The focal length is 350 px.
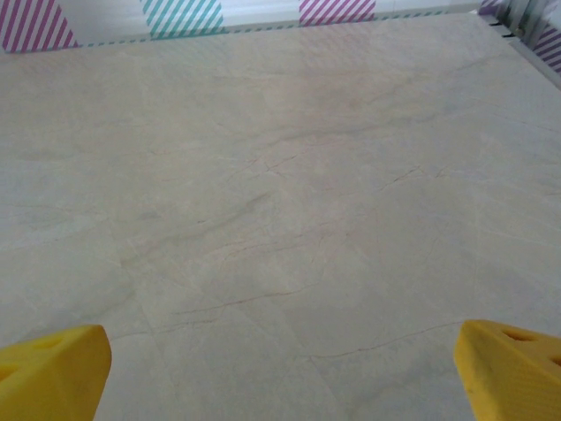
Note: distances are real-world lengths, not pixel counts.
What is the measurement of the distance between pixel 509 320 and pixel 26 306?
0.242 meters

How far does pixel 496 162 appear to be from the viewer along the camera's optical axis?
0.233m

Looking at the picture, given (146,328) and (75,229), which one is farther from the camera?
(75,229)

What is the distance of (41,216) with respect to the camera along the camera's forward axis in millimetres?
219

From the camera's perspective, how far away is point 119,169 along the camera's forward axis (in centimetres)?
24.5

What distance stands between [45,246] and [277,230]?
13.9 cm

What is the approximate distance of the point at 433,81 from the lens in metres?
0.300

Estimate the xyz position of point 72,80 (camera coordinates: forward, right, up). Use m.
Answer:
(0.331, -0.202, 0.125)

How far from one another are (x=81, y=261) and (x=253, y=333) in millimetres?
110

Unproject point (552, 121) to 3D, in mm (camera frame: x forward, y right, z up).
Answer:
(258, 202, 66)

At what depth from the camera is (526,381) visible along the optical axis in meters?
0.069

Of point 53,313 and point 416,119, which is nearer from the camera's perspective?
point 53,313

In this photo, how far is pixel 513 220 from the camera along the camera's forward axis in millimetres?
201

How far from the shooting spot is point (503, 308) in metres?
0.167

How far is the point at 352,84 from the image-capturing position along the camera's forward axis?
0.996 ft

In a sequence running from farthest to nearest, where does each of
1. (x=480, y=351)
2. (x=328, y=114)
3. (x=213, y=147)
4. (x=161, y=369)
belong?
1. (x=328, y=114)
2. (x=213, y=147)
3. (x=161, y=369)
4. (x=480, y=351)

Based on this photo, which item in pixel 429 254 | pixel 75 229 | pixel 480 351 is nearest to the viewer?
pixel 480 351

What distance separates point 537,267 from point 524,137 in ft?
0.370

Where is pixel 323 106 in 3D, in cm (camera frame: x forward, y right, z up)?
(28.3, 3.5, 8.4)

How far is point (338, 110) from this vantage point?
27.9 cm

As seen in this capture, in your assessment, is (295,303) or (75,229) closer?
(295,303)

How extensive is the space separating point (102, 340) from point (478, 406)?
0.098m

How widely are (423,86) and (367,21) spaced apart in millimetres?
169
